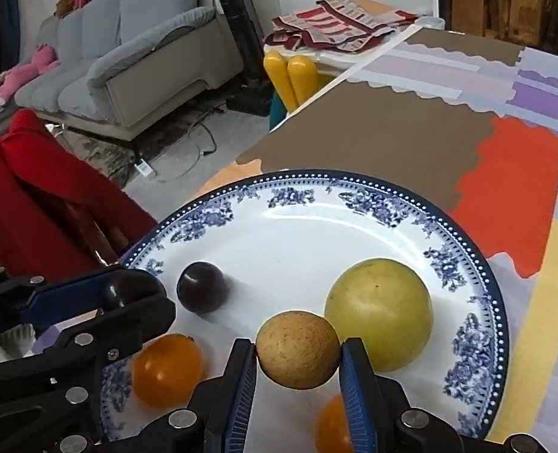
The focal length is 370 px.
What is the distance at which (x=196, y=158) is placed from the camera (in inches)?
67.16

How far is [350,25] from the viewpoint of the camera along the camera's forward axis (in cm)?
118.1

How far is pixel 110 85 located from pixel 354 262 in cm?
158.6

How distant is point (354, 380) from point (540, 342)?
126 millimetres

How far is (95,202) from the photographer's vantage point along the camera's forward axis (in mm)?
376

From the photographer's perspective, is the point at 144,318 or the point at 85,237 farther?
the point at 85,237

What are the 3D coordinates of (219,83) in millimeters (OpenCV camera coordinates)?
(-342, -807, 1973)

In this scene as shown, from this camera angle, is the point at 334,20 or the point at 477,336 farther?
the point at 334,20

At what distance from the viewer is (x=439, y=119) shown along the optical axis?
0.974 feet

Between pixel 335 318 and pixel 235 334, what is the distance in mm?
62

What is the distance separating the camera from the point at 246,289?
20.3 cm

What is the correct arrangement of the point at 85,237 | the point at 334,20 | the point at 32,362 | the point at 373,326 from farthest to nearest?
the point at 334,20 → the point at 85,237 → the point at 373,326 → the point at 32,362

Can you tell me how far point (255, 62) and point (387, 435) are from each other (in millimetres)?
1958

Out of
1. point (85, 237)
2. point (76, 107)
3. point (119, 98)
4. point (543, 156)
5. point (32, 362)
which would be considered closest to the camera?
point (32, 362)

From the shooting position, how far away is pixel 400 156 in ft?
0.881

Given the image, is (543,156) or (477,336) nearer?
(477,336)

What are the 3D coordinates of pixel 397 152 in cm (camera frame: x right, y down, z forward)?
(9.1, -5.7, 27.2)

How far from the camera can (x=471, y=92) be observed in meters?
0.325

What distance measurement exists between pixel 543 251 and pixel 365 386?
17.1 centimetres

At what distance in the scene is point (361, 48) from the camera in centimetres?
106.5

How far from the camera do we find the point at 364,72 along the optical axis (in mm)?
388

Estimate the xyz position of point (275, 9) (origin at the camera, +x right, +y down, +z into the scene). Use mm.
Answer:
(-32, -1119, 1676)

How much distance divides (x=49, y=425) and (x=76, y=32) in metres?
3.387
